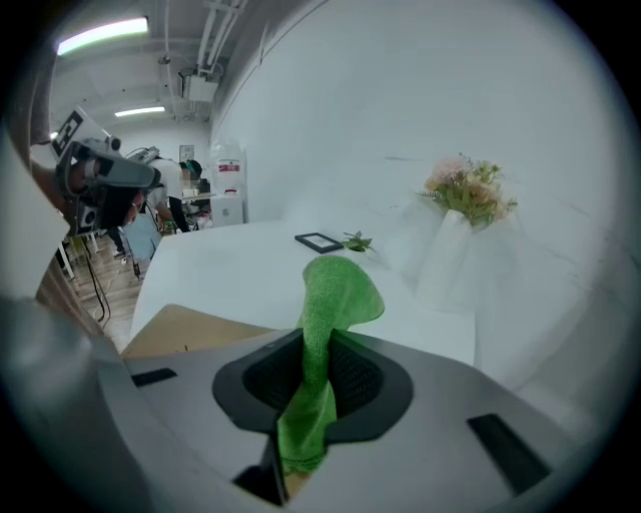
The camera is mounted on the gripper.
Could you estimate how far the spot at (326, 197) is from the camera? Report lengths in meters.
Roughly 0.580 meters.

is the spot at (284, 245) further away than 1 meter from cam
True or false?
False.

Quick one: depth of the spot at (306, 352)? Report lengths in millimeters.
Roughly 86 millimeters.

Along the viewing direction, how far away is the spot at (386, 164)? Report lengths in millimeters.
Roughly 381 millimeters.

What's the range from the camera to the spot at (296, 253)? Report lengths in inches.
Roughly 18.5 inches.

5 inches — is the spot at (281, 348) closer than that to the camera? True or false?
True.

